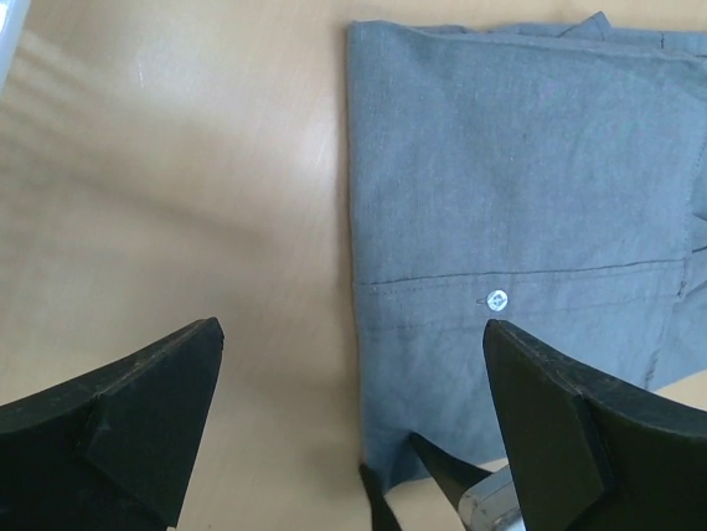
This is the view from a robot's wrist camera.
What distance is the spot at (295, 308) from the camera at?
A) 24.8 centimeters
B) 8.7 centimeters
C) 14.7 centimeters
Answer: A) 24.8 centimeters
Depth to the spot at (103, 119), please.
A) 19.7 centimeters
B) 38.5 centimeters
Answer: A) 19.7 centimeters
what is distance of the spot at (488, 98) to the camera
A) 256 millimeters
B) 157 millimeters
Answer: A) 256 millimeters
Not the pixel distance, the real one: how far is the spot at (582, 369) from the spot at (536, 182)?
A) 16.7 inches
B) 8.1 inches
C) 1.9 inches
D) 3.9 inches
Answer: B) 8.1 inches
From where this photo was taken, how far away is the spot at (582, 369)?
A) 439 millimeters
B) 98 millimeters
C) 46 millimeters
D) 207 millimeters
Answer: B) 98 millimeters
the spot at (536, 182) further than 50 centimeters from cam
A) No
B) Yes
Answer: A) No
